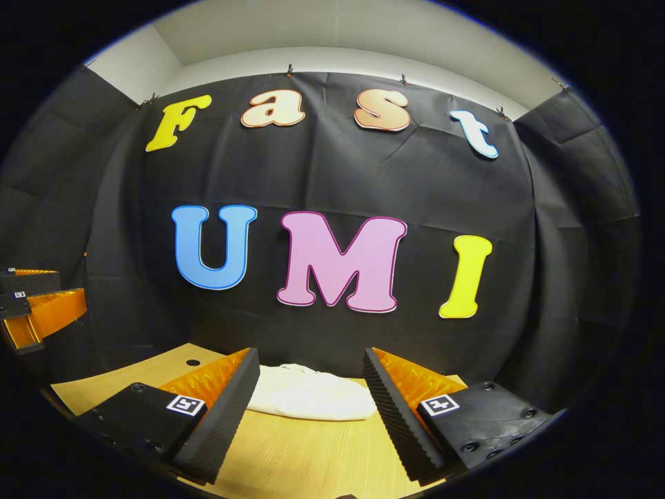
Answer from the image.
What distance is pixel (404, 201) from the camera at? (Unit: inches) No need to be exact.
The estimated depth of pixel (404, 201) from the camera is 26 in.
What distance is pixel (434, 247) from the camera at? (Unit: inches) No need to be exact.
The estimated depth of pixel (434, 247) from the camera is 27 in.
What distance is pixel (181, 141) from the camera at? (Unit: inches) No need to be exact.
The estimated depth of pixel (181, 141) from the camera is 24 in.
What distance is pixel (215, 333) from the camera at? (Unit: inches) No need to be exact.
The estimated depth of pixel (215, 333) from the camera is 27 in.
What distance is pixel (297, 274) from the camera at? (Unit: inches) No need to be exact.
The estimated depth of pixel (297, 274) from the camera is 26 in.
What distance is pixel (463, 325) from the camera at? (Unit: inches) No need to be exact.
The estimated depth of pixel (463, 325) from the camera is 27 in.
